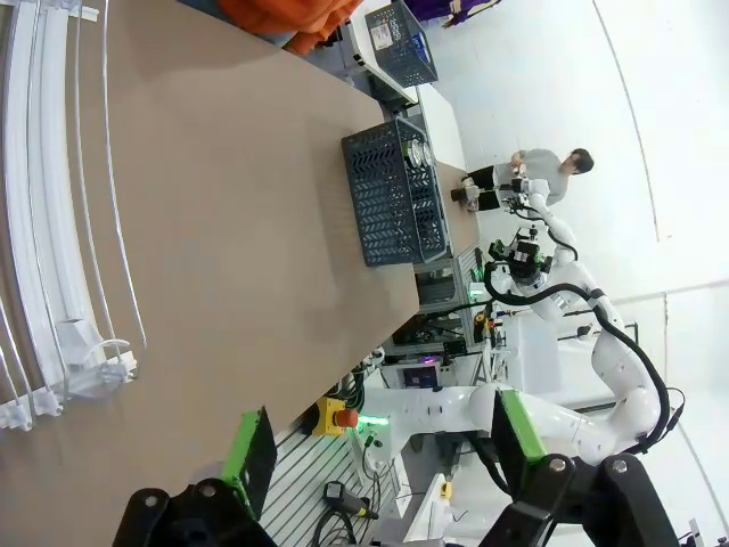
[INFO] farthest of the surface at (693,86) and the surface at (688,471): The surface at (693,86)
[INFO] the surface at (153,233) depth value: 380 mm
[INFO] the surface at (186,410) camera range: 390 mm
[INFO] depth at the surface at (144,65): 364 mm
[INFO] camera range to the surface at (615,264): 3543 mm
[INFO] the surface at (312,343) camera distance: 638 mm
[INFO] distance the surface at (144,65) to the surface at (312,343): 463 mm
